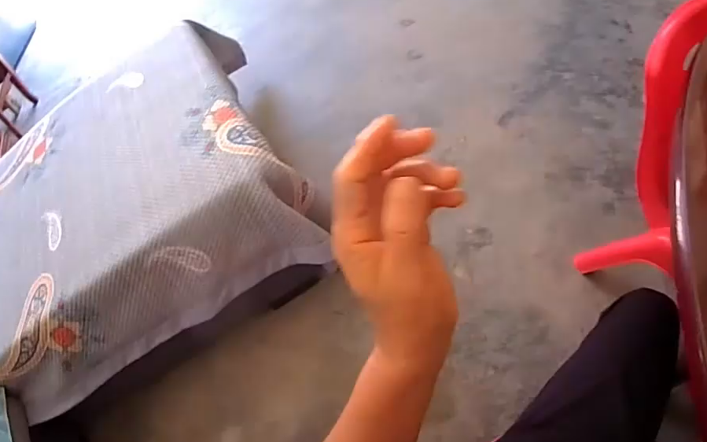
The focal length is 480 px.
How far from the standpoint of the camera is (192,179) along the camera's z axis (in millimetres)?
889

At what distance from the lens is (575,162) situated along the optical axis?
110.5 cm

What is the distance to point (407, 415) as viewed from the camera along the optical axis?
29.5 cm

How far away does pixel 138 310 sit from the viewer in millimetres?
935

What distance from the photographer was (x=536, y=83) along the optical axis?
4.173ft

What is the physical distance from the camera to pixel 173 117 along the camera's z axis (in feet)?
3.298

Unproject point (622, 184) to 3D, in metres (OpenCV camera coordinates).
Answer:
(0.653, -0.082, 1.040)

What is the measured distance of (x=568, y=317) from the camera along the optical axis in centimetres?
90.5

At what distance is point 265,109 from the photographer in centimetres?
146.1

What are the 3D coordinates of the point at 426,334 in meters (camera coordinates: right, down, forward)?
(0.040, 0.063, 0.260)

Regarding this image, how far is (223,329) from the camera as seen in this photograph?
3.963 ft

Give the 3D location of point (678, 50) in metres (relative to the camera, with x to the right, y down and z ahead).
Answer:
(0.446, -0.233, 0.520)
